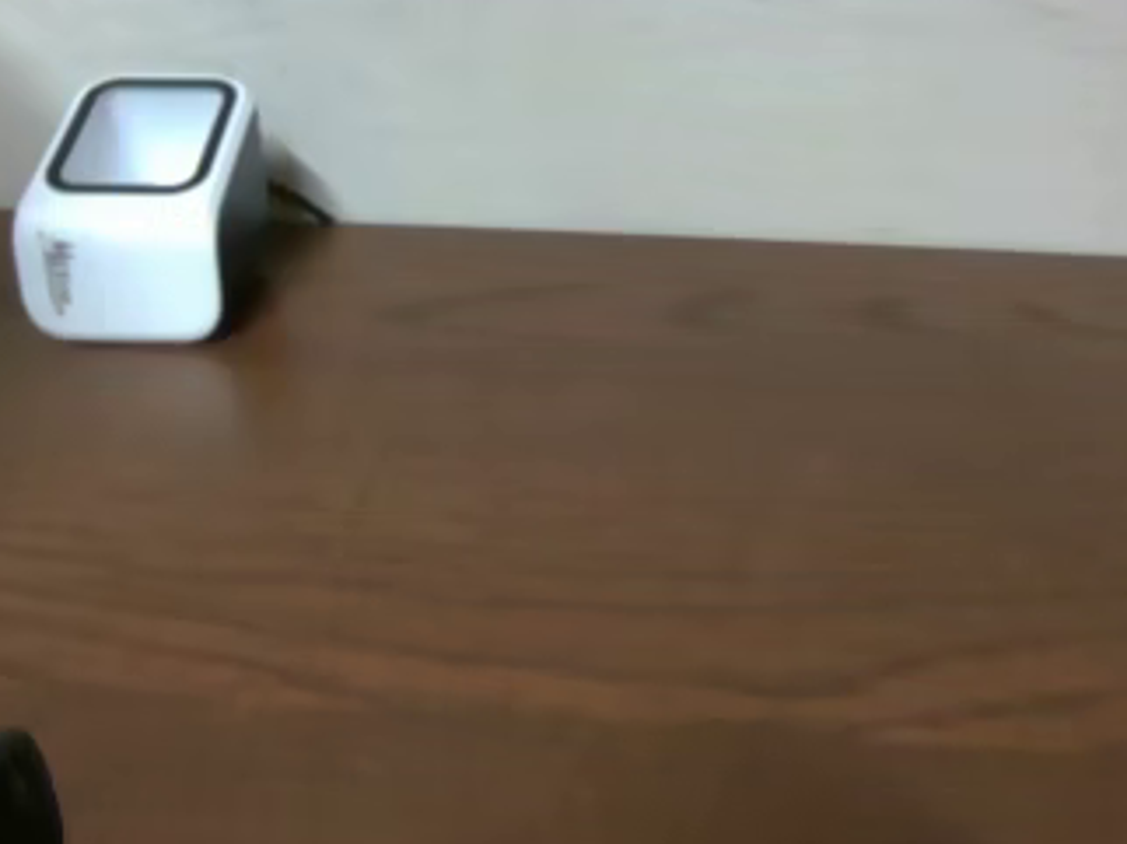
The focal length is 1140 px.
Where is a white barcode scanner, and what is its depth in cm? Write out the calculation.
Position in the image: (145, 197)
Opposite edges: (19, 210), (264, 210)
Size in pixels = 264 - 19 = 245 px
Actual size: about 10.5 cm
Distance = focal length * actual size / size in pixels = 1140 * 10.5 / 245 = 48.9 cm
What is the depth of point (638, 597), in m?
0.363
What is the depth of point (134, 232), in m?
0.470
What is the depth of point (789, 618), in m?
0.356
